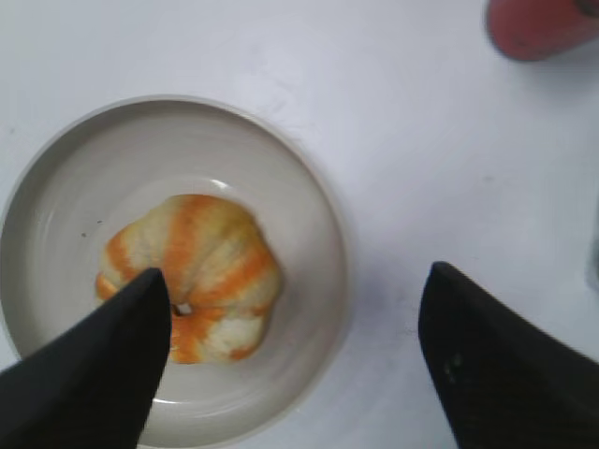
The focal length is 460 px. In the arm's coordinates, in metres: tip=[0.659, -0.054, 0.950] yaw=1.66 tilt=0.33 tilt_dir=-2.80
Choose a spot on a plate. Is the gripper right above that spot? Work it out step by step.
Plate: pixel (309, 215)
Spot straight below the gripper: (314, 221)
Error right in the image ≈ -0.003 m
Error up in the image ≈ 0.003 m
Image right, in the arm's axes = (cos(yaw), sin(yaw)) = (cos(1.66), sin(1.66)) = (-0.089, 0.996)
Image up, in the arm's axes = (-sin(yaw), cos(yaw)) = (-0.996, -0.089)
Move = error right × image right + error up × image up = -0.003 × (-0.089, 0.996) + 0.003 × (-0.996, -0.089) = (-0.003, -0.003) m
Target = tip + move = (0.659, -0.054) + (-0.003, -0.003) = (0.656, -0.057) m
Distance to move = √((-0.003)² + (-0.003)²) = 0.004 m
Lined up (within 0.02 m)? 0.004 < 0.02, so yes
